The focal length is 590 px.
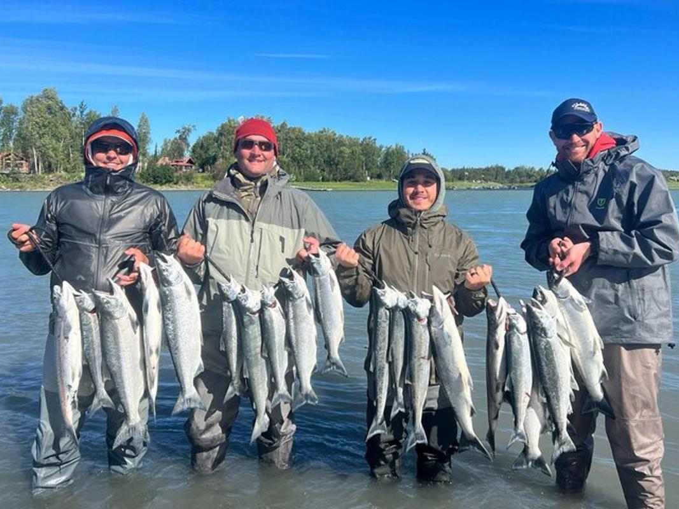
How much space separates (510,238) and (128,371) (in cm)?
2656

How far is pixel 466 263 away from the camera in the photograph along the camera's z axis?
5.29 meters

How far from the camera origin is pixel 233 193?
5.50 metres

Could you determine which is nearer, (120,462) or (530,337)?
(530,337)

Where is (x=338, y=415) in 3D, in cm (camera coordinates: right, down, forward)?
(-2, 215, 787)

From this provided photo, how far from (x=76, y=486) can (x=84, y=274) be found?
227 centimetres

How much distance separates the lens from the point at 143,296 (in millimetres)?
4956

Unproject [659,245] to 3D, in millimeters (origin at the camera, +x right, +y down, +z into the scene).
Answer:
(2492, -67, 4521)

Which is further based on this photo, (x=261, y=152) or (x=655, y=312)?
(x=261, y=152)

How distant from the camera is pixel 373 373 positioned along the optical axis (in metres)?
5.23

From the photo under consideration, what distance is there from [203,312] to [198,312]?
1.58 ft

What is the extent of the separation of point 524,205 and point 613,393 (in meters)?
65.1

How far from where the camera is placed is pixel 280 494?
19.1ft

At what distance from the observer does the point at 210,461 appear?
5996 millimetres

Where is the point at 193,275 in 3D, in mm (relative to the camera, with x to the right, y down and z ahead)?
(-1381, 196, 5591)

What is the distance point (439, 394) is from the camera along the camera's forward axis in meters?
5.24

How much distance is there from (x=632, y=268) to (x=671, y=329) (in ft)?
2.09

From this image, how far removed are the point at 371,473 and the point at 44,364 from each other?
3.27 m

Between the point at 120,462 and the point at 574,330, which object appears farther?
the point at 120,462

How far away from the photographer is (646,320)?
15.3 feet

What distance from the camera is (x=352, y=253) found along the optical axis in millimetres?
5132
